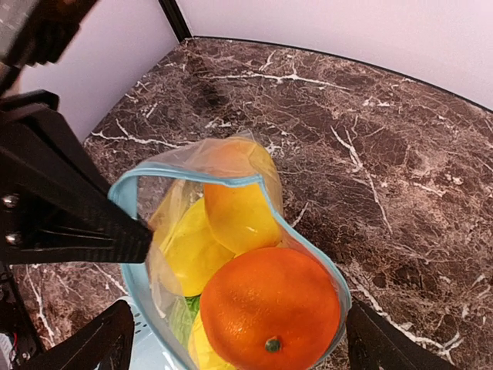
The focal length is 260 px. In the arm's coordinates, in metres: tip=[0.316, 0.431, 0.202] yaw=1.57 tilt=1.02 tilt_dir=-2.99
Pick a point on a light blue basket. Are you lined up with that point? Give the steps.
Light blue basket: pixel (156, 350)
Where the gripper would land, going straight down: (251, 321)
Offset right in the picture ≈ -0.149 m
Offset up in the picture ≈ -0.032 m
Picture right, in the arm's axes = (cos(yaw), sin(yaw)) = (cos(1.57), sin(1.57)) = (0.001, 1.000)
Picture up, in the arm's axes = (-sin(yaw), cos(yaw)) = (-1.000, 0.001)
Move = offset right × picture right + offset up × picture up = -0.149 × (0.001, 1.000) + (-0.032) × (-1.000, 0.001) = (0.032, -0.149) m
Goal = tip + move = (0.316, 0.431) + (0.032, -0.149) = (0.348, 0.282) m
Length of the move = √(0.032² + (-0.149)²) = 0.152 m
Lined up (within 0.02 m)? 0.152 ≥ 0.02, so no
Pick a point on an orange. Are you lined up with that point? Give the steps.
Orange: pixel (271, 308)
Where the gripper would land, going straight down: (251, 321)
Offset right in the picture ≈ 0.010 m
Offset up in the picture ≈ 0.006 m
Picture right, in the arm's axes = (cos(yaw), sin(yaw)) = (cos(1.57), sin(1.57)) = (0.001, 1.000)
Picture up, in the arm's axes = (-sin(yaw), cos(yaw)) = (-1.000, 0.001)
Move = offset right × picture right + offset up × picture up = 0.010 × (0.001, 1.000) + 0.006 × (-1.000, 0.001) = (-0.006, 0.010) m
Goal = tip + move = (0.316, 0.431) + (-0.006, 0.010) = (0.310, 0.441) m
Length of the move = √((-0.006)² + 0.010²) = 0.012 m
Lined up (within 0.02 m)? 0.012 < 0.02, so yes
